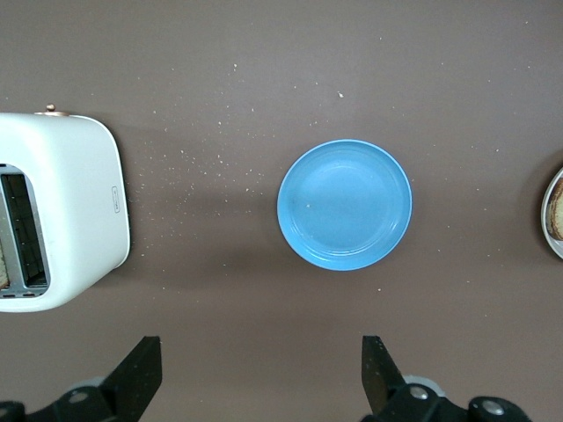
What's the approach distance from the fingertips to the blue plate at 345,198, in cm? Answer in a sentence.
Projected onto the approach axis, the distance from the fingertips to the blue plate at 345,198 comes to 35.8 centimetres.
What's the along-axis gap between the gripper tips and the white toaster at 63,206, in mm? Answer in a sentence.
Along the gripper's pointing direction, the white toaster at 63,206 lies ahead of the fingertips by 208 millimetres.
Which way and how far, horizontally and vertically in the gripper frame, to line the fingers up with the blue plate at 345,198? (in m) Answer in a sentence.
The gripper should go 0.102 metres to the right and 0.056 metres up.
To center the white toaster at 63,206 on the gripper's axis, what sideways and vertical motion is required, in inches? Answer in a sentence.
It's 9.0 inches to the left and 2.1 inches up in the gripper's frame.
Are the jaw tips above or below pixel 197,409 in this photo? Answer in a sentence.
In the photo, the jaw tips are above pixel 197,409.
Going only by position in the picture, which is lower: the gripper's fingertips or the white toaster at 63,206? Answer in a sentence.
In the picture, the gripper's fingertips appear lower than the white toaster at 63,206.
